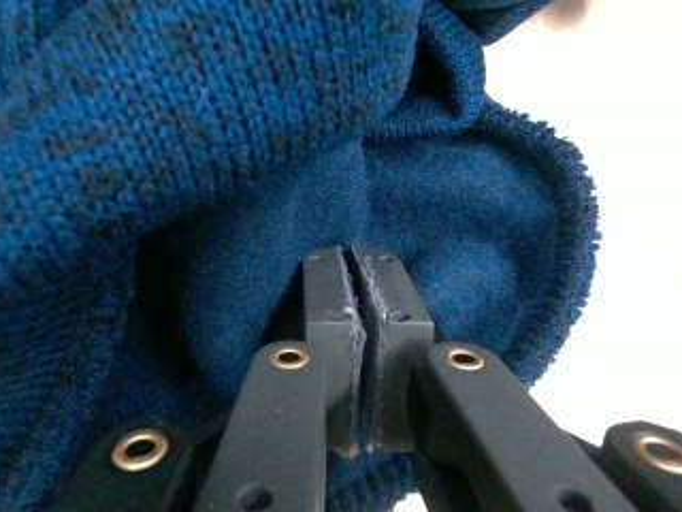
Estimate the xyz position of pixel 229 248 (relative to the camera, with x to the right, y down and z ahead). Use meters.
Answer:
(-0.022, -0.001, 0.087)

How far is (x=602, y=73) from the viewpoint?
0.541 ft

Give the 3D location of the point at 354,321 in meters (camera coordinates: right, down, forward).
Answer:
(0.002, 0.011, 0.079)

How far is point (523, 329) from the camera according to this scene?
0.108 meters

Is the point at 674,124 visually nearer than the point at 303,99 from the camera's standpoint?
No

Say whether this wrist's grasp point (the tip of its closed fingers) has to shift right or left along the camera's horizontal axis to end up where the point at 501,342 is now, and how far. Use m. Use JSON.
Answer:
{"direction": "right", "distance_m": 0.034}

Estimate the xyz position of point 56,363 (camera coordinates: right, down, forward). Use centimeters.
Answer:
(-5.1, 1.9, 7.9)

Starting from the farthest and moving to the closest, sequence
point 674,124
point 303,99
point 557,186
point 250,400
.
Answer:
1. point 674,124
2. point 557,186
3. point 303,99
4. point 250,400

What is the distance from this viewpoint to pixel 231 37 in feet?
0.224

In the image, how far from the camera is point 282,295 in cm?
9.8

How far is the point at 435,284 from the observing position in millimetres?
108

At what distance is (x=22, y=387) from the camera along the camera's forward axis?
0.077 m

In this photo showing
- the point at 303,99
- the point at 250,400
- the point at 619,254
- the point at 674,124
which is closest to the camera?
the point at 250,400

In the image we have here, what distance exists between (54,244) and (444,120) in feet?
0.314

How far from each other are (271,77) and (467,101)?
2.68 inches

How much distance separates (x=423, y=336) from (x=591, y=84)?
0.131 meters

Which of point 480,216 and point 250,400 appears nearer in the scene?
point 250,400

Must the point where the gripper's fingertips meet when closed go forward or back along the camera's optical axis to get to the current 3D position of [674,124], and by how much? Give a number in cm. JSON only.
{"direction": "forward", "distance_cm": 5.1}

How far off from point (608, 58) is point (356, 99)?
129 millimetres

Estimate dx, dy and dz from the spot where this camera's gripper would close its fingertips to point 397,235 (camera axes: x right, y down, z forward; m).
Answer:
(0.013, -0.012, 0.007)

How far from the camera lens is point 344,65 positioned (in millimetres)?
82

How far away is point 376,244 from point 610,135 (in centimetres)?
9.3

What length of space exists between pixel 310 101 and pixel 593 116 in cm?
11.7

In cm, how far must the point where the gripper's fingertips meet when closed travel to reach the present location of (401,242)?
1.8

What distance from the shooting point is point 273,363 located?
0.069m

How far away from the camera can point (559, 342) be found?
0.343ft

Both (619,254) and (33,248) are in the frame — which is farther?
(619,254)
